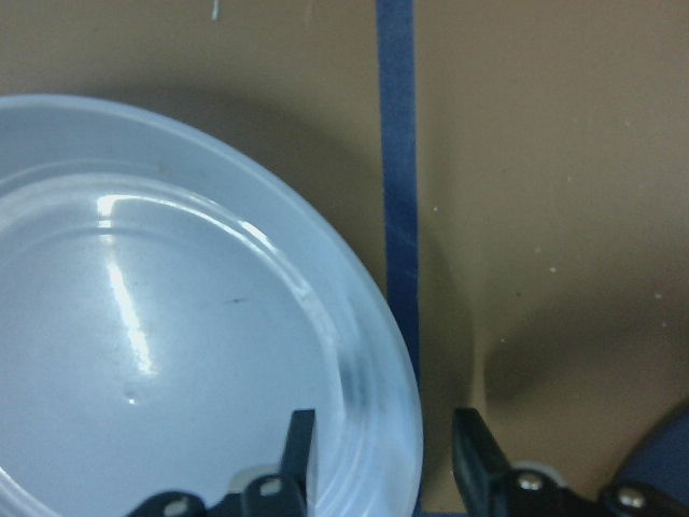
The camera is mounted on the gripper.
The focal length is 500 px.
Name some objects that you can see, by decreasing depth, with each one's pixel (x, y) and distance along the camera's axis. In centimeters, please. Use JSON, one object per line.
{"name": "white plastic plate", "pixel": [168, 304], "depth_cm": 16.3}
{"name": "dark blue object", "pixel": [661, 462], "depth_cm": 15.4}
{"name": "dark blue object", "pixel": [394, 17], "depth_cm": 13.5}

